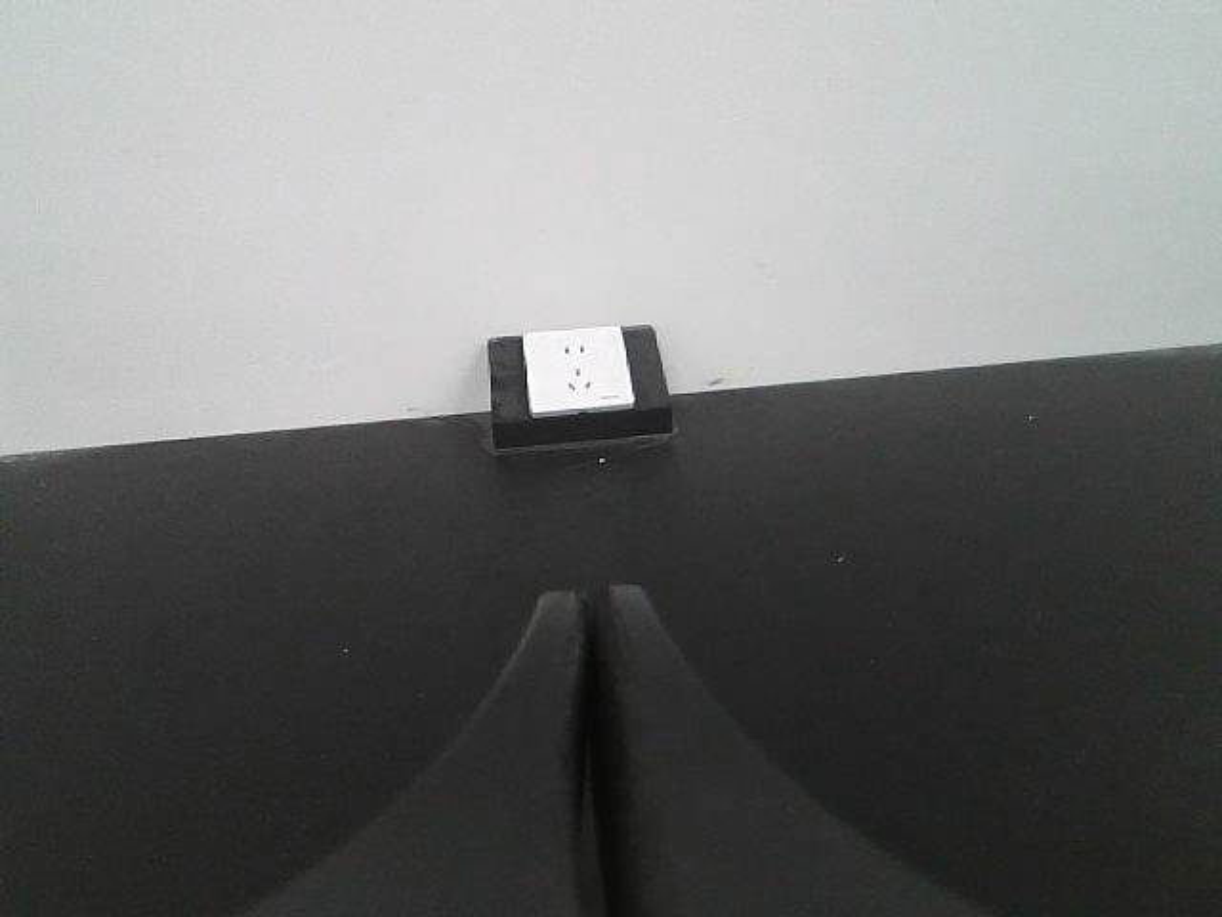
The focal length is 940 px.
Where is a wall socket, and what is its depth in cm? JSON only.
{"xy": [579, 373], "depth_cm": 76.5}
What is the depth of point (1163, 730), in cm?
41.1
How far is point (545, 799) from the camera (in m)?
0.07
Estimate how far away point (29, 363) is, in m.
0.77
